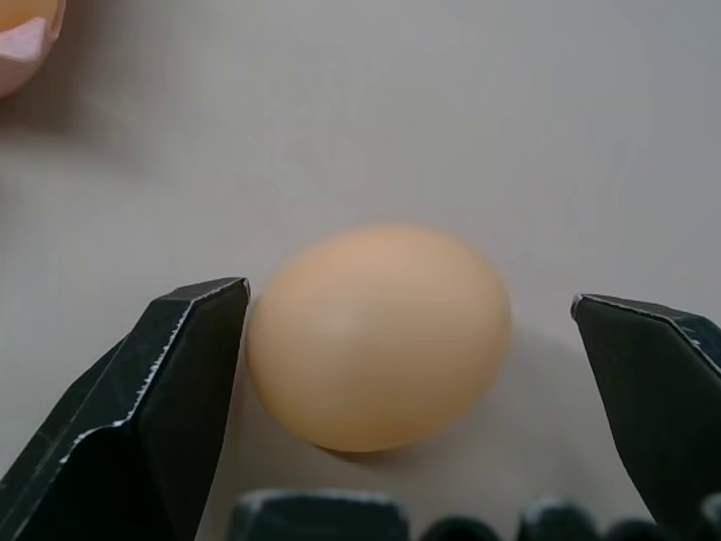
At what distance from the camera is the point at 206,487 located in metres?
0.075

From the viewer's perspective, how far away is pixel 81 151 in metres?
0.130

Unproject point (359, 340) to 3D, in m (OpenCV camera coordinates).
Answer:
(0.000, 0.011, 0.084)

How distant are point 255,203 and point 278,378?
2.31 inches

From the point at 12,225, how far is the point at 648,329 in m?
0.126

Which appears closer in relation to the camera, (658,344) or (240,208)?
(658,344)

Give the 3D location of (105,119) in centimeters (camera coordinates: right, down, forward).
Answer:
(-6.5, -3.9, 13.6)

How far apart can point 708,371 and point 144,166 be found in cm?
12.4

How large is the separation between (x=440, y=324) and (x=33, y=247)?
8.9cm

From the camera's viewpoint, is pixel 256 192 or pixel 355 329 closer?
pixel 355 329

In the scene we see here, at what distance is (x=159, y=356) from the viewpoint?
2.55 inches

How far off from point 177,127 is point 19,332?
0.210 ft

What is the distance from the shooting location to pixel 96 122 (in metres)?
0.135

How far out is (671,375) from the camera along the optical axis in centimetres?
7.0

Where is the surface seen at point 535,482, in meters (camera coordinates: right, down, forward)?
(0.033, 0.040, 0.099)

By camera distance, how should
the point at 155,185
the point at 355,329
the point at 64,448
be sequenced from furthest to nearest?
the point at 155,185 → the point at 355,329 → the point at 64,448

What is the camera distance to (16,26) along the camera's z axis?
0.369 ft

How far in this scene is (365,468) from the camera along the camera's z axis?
0.332ft

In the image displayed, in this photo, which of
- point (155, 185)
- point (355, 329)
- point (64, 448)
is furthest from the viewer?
point (155, 185)

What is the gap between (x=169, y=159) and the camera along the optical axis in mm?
135

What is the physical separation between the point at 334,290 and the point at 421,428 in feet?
0.092

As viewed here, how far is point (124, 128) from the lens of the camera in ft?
0.447

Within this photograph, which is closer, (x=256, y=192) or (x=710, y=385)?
(x=710, y=385)
